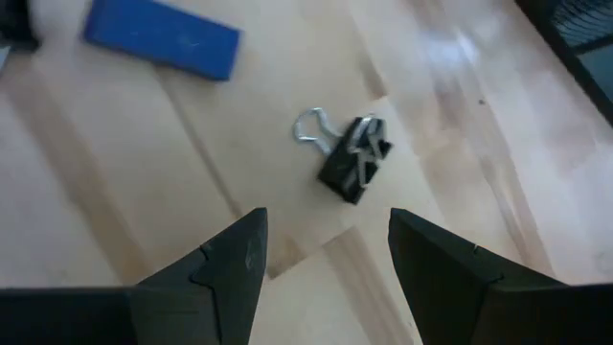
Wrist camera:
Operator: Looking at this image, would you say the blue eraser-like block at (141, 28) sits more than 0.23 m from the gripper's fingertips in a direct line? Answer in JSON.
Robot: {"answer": false}
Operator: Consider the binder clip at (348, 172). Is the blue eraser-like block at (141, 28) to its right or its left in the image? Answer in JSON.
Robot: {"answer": "left"}
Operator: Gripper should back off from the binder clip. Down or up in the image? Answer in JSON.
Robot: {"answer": "down"}
